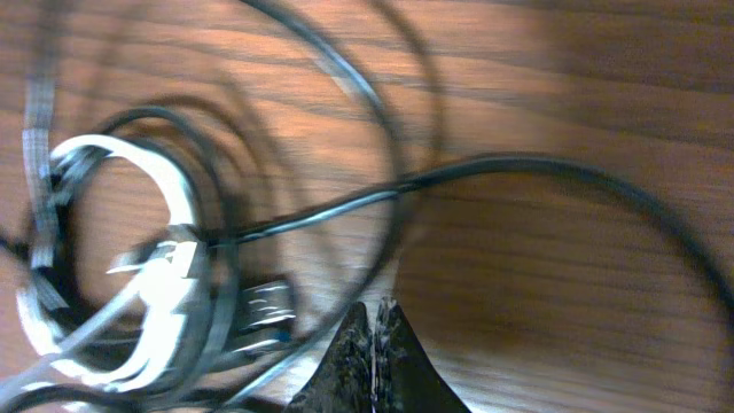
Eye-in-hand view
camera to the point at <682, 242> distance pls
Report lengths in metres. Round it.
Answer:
0.10 m.
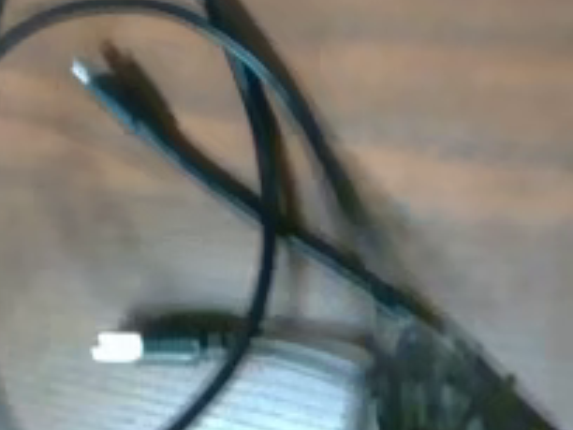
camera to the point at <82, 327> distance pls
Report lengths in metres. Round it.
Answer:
0.27 m.
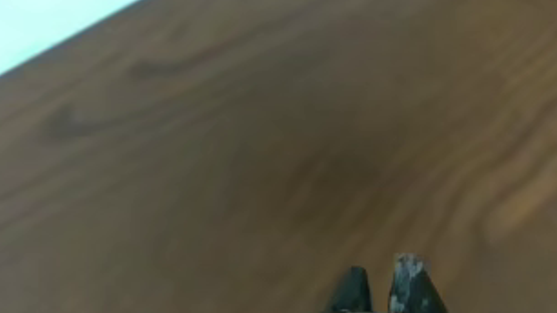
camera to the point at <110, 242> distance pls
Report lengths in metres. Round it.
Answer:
0.41 m.
